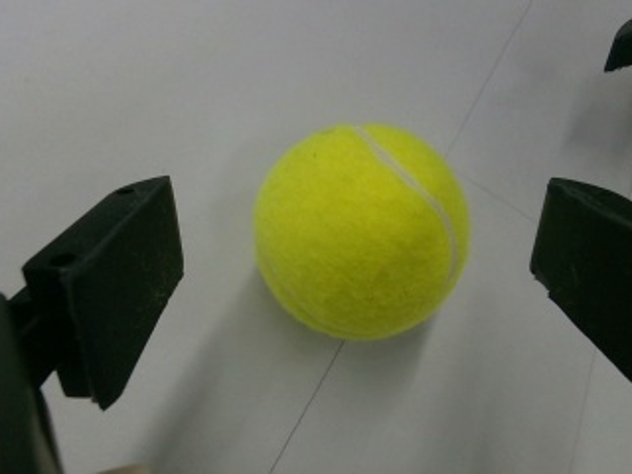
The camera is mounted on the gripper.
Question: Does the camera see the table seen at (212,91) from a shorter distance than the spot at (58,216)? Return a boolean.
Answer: false

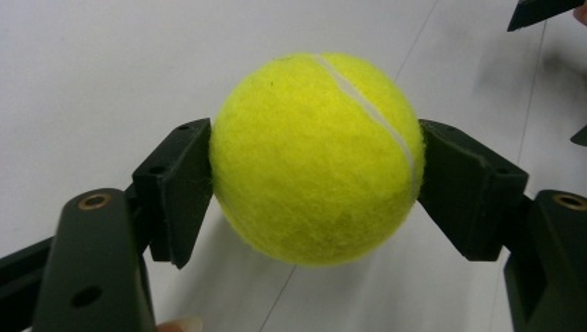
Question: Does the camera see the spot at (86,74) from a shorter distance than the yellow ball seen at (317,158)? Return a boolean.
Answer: false

